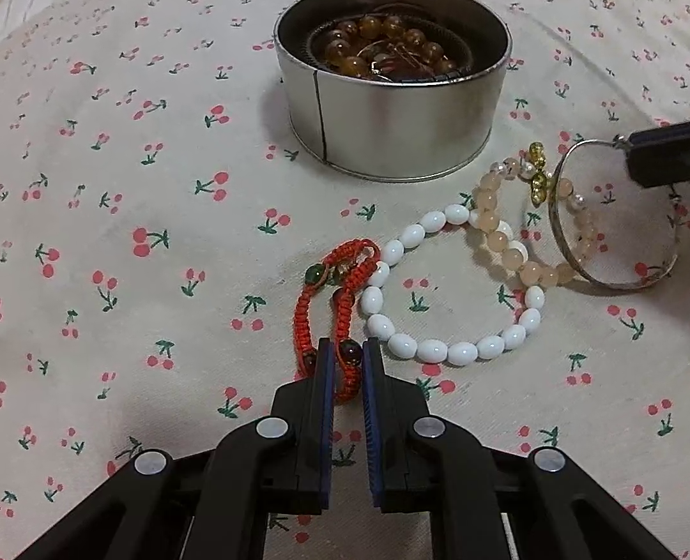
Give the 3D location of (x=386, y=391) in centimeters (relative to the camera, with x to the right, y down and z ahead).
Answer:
(1.0, 2.8, 9.7)

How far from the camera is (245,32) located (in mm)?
202

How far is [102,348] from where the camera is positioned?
5.44 inches

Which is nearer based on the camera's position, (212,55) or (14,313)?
(14,313)

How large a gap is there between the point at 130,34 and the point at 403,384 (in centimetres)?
29.0

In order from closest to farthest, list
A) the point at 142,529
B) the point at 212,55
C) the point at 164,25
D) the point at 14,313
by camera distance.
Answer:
the point at 142,529, the point at 14,313, the point at 212,55, the point at 164,25

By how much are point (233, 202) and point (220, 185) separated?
0.035 feet

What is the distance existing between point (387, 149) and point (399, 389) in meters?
0.090

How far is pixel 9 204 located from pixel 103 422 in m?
0.136

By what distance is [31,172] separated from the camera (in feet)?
0.534

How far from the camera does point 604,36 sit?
7.30 inches

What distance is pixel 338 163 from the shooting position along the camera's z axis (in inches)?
6.21

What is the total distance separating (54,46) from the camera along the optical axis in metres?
0.219

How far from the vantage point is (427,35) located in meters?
0.165

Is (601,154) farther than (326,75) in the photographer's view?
Yes

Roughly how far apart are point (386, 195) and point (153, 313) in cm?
10.4

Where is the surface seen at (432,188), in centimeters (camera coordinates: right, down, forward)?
(3.6, -3.7, 15.4)

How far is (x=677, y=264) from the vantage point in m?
0.128

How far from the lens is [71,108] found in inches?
7.08

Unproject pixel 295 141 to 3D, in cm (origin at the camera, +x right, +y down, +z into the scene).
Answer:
(-2.2, -6.1, 16.5)

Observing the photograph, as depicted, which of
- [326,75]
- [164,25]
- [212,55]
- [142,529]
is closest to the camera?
[142,529]

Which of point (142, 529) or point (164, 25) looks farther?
point (164, 25)

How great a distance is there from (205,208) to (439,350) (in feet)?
0.348
